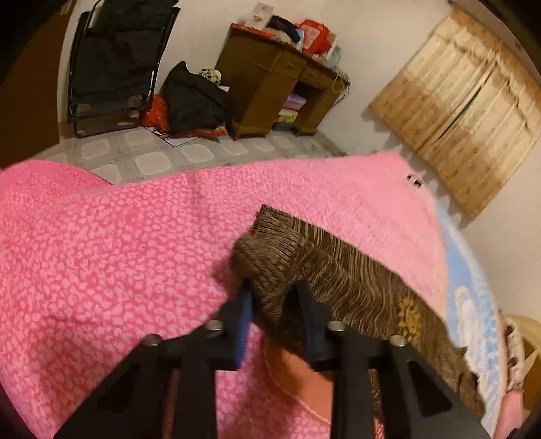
Tell me: the point at (337, 72) or the point at (323, 186), which is nearer the camera?
The point at (323, 186)
Compared with the point at (233, 280), is the point at (213, 331) farther from the camera? Yes or no?
No
Need depth of the point at (168, 291) from the camera. A rough figure will do.
9 centimetres
Report the depth value at the point at (131, 167). A rough figure will do.
74 centimetres
Estimate the distance that separates the point at (110, 330) and the point at (337, 72). A rough figure will do.
201 centimetres
The point at (131, 167) is how far from the point at (213, 331)? A rough figure will do.
96 centimetres
Camera-to-point at (110, 330) range? A rough figure will do.
7 centimetres
